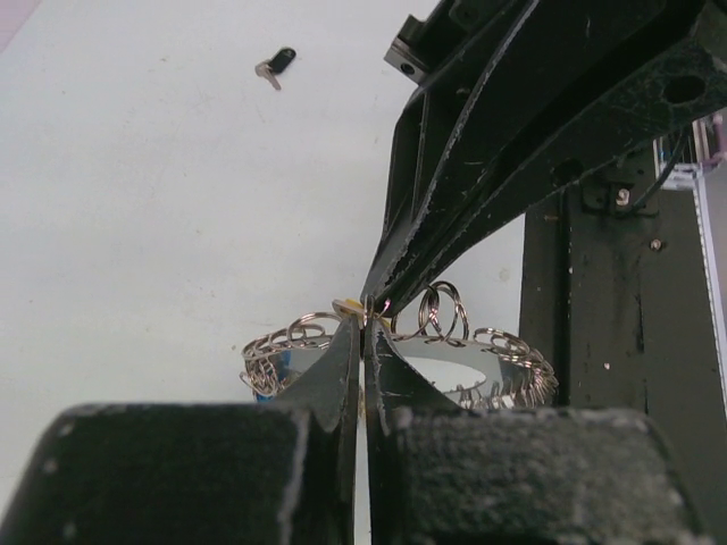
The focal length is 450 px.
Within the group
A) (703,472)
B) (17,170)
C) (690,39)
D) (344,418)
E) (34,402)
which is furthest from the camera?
(17,170)

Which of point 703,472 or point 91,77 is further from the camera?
point 91,77

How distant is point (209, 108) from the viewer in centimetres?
53.7

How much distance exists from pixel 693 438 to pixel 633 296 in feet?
0.397

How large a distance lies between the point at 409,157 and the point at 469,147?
1.86 inches

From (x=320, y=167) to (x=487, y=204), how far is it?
0.369m

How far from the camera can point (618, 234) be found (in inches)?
16.55

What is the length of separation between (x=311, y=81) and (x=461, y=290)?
324 mm

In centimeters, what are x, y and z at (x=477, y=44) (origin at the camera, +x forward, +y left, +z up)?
(14.0, -3.5, 7.4)

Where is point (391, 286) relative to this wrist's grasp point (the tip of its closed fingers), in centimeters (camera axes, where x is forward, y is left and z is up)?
(1.2, -1.1, 1.4)

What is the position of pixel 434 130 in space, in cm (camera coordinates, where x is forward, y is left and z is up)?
(15.7, -2.4, 5.2)

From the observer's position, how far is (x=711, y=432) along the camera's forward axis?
34.3 cm

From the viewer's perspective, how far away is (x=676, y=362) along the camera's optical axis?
0.367 meters

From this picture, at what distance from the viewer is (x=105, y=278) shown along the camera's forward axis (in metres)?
0.444

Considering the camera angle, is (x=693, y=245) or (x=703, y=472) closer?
(x=703, y=472)

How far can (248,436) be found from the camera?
3.3cm

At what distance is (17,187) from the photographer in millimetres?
503

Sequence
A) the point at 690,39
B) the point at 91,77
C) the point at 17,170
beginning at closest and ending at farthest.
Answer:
the point at 690,39, the point at 17,170, the point at 91,77

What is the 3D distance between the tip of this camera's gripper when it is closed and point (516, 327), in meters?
0.282

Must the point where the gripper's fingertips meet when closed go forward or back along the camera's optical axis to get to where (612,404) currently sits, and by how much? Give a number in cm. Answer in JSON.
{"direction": "forward", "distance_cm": 20.8}

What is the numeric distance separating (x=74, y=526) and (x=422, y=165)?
143mm

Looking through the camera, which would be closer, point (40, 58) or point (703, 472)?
point (703, 472)

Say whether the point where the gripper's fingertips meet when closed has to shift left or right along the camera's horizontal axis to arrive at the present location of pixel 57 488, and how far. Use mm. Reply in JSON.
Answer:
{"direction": "left", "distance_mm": 20}

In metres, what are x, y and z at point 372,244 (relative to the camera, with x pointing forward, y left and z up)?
(0.440, -0.005, 0.031)

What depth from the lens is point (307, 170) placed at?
485 millimetres

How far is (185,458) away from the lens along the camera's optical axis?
0.106ft

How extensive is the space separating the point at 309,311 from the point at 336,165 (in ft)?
0.561
